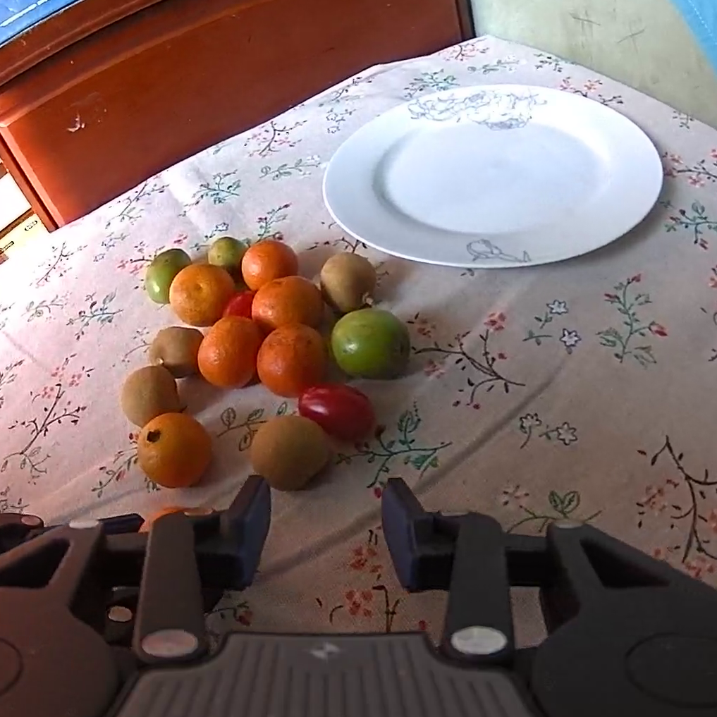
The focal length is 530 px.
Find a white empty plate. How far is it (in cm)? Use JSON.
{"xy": [493, 173], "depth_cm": 28.5}
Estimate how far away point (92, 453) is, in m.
0.237
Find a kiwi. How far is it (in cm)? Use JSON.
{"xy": [289, 452], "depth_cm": 18.8}
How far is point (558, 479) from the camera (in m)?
0.172
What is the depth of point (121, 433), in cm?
24.1
